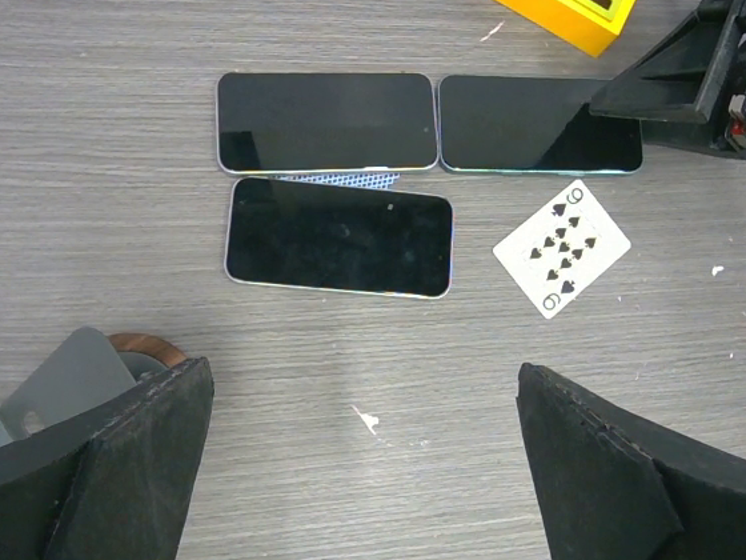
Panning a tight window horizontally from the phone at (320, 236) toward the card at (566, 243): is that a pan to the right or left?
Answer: right
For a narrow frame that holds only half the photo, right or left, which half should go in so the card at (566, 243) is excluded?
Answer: left
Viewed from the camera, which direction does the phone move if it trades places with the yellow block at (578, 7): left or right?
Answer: right
